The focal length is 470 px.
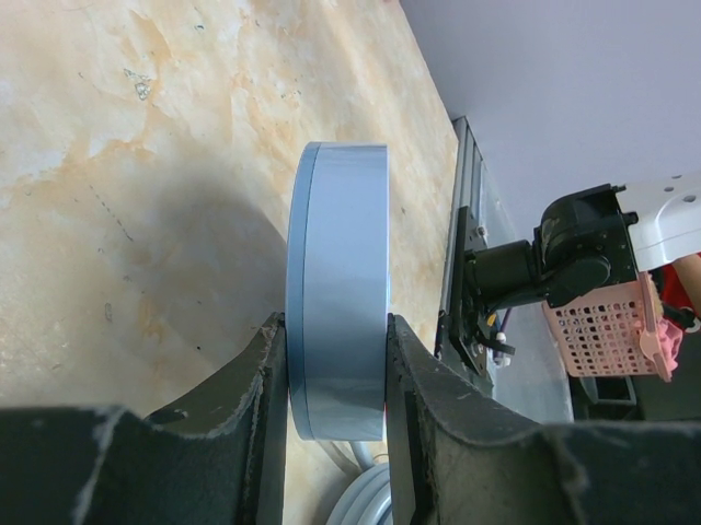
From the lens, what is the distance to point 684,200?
1.221 ft

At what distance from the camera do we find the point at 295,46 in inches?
11.43

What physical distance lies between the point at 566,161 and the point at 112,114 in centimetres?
70.6

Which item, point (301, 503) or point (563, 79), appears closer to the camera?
point (301, 503)

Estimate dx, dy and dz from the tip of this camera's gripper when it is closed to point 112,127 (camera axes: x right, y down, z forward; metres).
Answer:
(-0.078, -0.066, 0.009)

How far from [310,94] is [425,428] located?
0.851 ft

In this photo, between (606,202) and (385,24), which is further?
(385,24)

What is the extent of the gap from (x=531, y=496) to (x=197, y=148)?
185mm

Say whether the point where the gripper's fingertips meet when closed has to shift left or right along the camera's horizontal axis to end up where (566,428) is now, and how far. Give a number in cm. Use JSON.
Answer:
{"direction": "right", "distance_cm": 1.9}

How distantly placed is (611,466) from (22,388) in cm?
13.2

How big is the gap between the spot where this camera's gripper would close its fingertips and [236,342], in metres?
0.056

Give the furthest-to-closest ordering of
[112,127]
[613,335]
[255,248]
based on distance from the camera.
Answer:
1. [613,335]
2. [255,248]
3. [112,127]

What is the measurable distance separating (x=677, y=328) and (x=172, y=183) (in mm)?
1087

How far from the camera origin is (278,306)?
0.704 feet

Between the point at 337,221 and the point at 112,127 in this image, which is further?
the point at 112,127

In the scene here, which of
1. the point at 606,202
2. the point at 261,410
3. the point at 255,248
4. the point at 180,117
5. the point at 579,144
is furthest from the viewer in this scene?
the point at 579,144

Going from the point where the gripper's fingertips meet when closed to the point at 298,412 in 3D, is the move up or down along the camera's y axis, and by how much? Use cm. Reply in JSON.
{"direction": "down", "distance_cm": 2.4}

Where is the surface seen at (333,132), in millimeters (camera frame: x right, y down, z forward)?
(-11, -85, 310)

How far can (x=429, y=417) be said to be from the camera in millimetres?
71

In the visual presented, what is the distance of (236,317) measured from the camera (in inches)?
7.44

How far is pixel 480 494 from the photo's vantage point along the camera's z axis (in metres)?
0.051

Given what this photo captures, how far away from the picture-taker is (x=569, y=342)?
3.015 ft

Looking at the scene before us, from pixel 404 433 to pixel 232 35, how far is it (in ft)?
0.720

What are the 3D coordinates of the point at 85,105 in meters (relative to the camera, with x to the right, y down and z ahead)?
(-0.087, -0.051, 0.151)

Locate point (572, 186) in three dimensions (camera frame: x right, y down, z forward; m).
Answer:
(0.347, -0.119, 0.747)

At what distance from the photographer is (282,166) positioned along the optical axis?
245 millimetres

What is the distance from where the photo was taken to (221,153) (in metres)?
0.206
